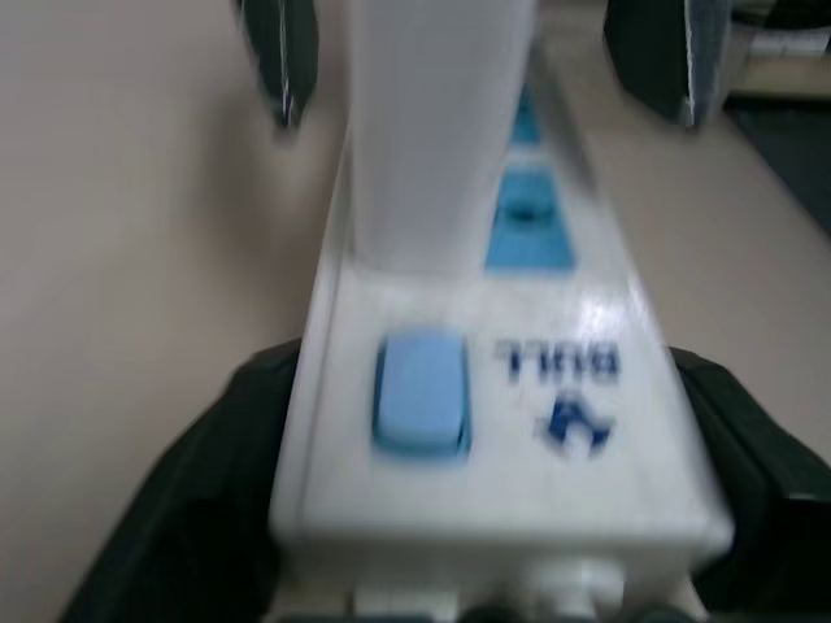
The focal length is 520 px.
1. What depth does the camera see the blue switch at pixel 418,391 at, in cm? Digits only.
7
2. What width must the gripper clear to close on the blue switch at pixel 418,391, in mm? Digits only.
12
